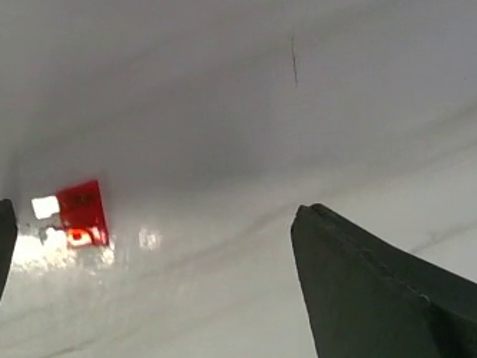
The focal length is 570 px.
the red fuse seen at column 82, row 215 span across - 1.2 cm
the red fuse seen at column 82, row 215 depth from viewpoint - 15.7 cm
